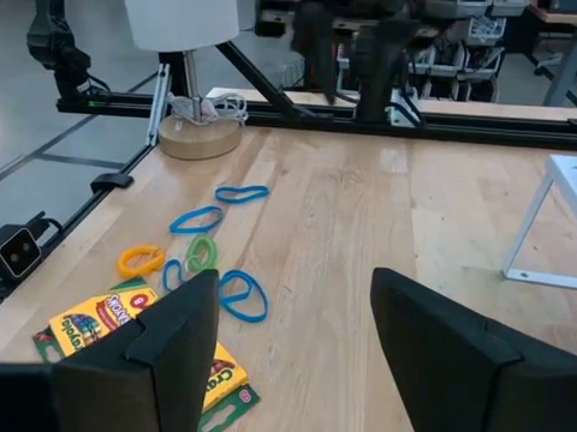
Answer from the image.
- What depth does the camera see the point at <542, 84> at?
- 312.8 cm.
- Tell me: the point at <459, 258> or the point at <380, 389>, which is nearer the camera?
- That's the point at <380, 389>.
- Estimate, in the real 3D scene, the distance from the point at <483, 237> to the point at <358, 339>.
- Roughly 22.4 cm.
- Where along the depth axis is the point at <537, 336>, counting from the camera?
- The depth is 37.1 cm.
- From the camera's viewpoint, is the point at <483, 237> closer in than the point at <89, 324>? (Y/N)
- N
- What depth does the camera see the point at <358, 339> at?
- 36.4 cm, roughly.
